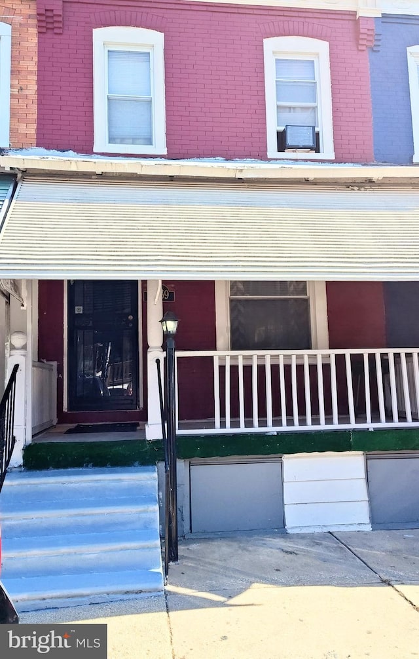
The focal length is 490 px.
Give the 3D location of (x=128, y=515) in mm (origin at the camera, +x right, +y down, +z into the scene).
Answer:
(-790, 1814, 4742)

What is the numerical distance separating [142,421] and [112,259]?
3.41 m

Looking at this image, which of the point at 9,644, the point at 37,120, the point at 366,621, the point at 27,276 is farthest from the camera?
the point at 37,120

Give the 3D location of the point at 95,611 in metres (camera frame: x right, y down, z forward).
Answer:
(-0.88, 2.18, 3.75)

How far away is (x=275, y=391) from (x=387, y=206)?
299 cm

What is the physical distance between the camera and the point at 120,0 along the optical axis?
23.9ft

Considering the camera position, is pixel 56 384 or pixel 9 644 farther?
pixel 56 384

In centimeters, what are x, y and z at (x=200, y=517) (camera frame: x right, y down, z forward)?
(-10, 216, 556)

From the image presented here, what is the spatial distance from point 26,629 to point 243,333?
192 inches

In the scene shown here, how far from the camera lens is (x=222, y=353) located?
18.5 feet

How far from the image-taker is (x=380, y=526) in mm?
5746

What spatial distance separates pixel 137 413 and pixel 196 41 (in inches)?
226

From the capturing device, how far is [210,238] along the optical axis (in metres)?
5.03

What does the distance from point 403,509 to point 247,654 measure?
3374 mm

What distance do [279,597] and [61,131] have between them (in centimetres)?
649

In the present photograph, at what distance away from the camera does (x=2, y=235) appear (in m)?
4.64

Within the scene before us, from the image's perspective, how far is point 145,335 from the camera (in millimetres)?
7398

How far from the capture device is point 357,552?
4.96 metres

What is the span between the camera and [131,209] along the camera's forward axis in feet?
17.9

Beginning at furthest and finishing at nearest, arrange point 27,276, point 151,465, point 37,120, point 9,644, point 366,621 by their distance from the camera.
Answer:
point 37,120
point 151,465
point 27,276
point 366,621
point 9,644

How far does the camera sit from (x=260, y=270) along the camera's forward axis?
4.64 meters

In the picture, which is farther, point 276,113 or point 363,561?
point 276,113

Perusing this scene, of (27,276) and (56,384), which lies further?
(56,384)
